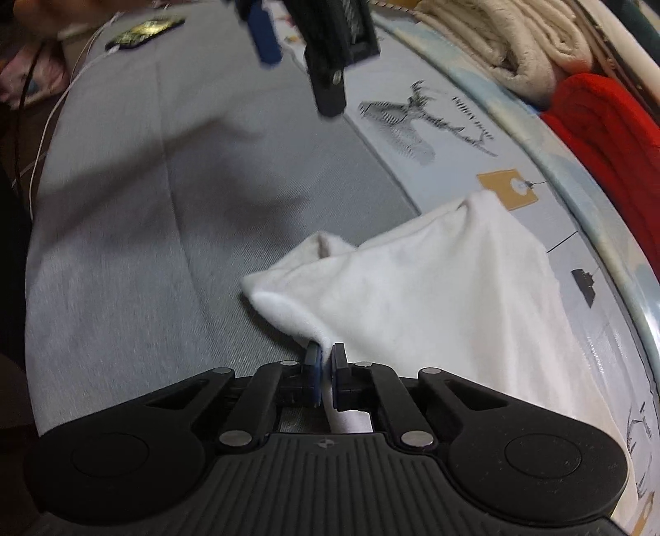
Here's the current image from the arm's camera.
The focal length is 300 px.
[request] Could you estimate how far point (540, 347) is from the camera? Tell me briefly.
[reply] Close to 22.0 cm.
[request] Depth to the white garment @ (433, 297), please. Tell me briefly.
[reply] It's roughly 21.8 cm from the lens.
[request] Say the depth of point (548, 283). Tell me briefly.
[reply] Close to 25.4 cm.
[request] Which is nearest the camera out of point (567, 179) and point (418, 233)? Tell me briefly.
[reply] That would be point (418, 233).
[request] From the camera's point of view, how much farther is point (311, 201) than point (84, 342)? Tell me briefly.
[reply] Estimated 9.9 cm.
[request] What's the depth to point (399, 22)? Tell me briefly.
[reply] I'd estimate 64.8 cm.
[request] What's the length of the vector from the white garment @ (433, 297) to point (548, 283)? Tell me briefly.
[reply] Roughly 15.1 cm.
